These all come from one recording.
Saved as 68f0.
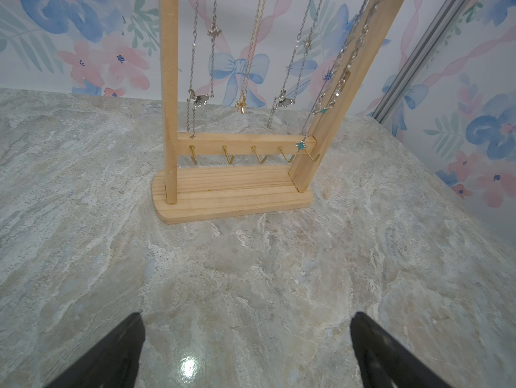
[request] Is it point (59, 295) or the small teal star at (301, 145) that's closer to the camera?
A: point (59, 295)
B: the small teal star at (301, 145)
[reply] A
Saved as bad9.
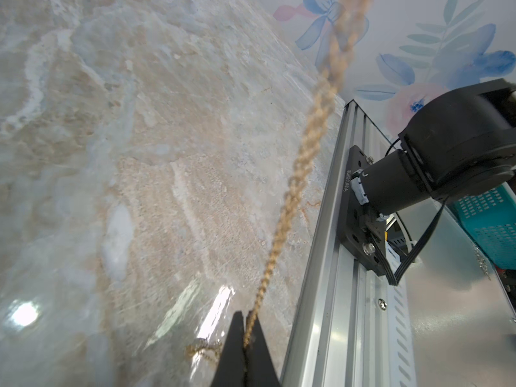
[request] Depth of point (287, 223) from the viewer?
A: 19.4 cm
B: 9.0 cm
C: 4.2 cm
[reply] A
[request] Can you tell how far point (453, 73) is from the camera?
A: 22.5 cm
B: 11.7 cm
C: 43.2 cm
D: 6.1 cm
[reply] C
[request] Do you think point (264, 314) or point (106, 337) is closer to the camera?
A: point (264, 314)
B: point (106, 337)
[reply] B
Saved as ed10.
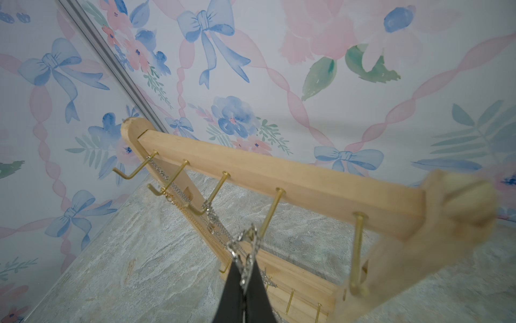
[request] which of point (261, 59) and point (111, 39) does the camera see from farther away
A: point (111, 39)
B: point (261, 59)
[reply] A
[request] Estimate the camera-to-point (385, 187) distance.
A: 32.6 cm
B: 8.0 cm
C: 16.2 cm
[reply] B
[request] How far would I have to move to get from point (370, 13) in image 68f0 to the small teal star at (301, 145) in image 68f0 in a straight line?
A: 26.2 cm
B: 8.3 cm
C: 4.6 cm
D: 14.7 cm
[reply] D
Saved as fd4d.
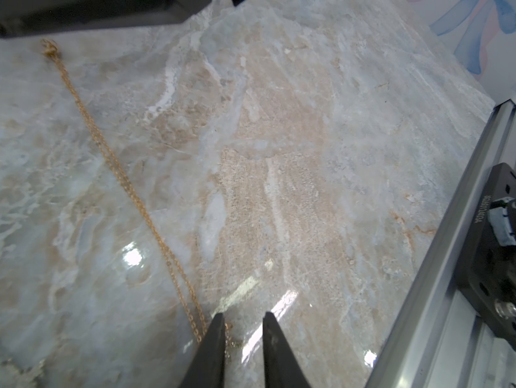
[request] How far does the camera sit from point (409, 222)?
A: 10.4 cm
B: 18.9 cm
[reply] B
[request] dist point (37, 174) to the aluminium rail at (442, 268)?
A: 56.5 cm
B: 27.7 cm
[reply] B
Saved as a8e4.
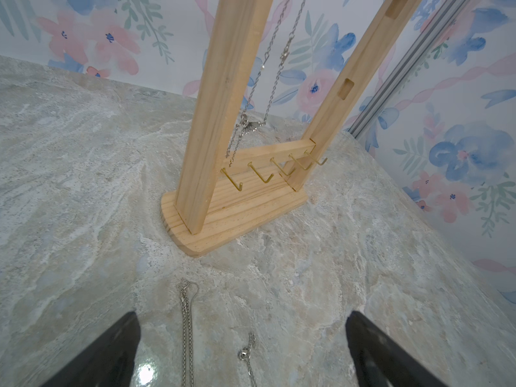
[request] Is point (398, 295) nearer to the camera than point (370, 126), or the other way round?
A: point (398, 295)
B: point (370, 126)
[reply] A
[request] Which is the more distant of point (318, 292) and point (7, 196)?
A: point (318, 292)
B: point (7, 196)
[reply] A
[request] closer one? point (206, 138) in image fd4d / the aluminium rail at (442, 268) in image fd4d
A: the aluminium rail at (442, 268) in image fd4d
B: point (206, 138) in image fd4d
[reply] B
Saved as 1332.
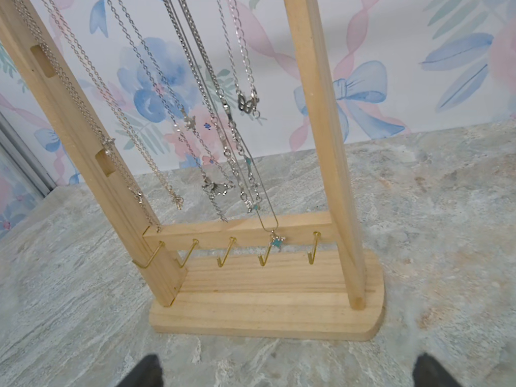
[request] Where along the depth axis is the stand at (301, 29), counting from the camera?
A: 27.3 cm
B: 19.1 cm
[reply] B
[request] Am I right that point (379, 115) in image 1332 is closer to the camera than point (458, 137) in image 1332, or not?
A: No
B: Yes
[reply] A
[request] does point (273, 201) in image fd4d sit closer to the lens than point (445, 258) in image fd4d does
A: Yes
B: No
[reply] A
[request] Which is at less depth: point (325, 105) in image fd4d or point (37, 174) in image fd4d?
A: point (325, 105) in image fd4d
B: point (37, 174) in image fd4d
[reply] B
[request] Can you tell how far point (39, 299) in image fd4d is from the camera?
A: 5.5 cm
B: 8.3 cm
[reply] B
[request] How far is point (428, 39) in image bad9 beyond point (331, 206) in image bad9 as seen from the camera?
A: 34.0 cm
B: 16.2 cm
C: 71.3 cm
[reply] B
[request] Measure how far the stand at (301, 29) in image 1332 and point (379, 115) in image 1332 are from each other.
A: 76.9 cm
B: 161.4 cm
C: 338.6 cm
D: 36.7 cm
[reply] D
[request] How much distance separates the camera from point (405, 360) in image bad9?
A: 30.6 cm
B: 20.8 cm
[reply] B
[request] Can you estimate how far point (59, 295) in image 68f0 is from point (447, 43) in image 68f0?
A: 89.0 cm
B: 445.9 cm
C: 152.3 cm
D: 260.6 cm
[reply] A
